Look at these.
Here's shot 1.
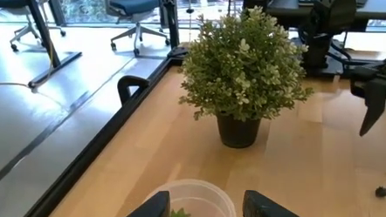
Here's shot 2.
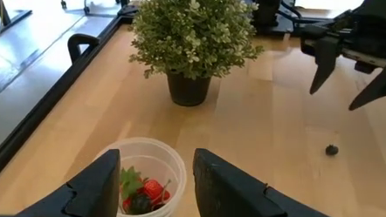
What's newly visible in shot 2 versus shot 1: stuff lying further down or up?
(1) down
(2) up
1
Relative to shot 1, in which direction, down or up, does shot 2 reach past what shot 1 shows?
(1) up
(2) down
2
